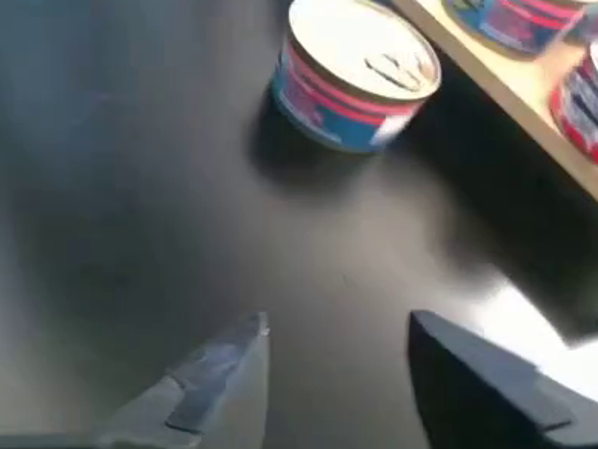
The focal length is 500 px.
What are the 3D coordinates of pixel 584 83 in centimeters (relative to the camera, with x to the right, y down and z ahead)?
(14.9, -7.3, 26.4)

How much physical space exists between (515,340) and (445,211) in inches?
3.00

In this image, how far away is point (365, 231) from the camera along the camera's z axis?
0.241m

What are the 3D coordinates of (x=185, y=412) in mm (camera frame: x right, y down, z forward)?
(-14, 24, 62)

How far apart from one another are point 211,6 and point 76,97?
0.122 m

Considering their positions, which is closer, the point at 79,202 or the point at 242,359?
the point at 242,359

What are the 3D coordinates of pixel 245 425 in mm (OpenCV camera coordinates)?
(-9, 32, 78)

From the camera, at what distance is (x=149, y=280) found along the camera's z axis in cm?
18.8

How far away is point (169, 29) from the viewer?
11.20 inches

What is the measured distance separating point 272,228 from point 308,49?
3.50 inches

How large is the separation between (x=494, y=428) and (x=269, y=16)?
312 millimetres

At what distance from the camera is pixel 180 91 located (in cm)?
25.6

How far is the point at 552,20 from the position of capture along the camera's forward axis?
285 mm

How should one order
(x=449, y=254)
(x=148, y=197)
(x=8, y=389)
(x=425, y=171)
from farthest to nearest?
1. (x=425, y=171)
2. (x=449, y=254)
3. (x=148, y=197)
4. (x=8, y=389)

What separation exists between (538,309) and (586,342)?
0.093 feet

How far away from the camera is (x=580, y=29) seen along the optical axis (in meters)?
0.342

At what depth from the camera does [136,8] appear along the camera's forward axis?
0.938ft

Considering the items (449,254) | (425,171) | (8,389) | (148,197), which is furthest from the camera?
(425,171)

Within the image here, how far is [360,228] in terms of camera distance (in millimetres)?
241

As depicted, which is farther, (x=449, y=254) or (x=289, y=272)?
(x=449, y=254)

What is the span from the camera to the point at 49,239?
0.603ft

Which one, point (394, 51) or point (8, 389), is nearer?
point (8, 389)

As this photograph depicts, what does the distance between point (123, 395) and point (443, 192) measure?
19.7cm
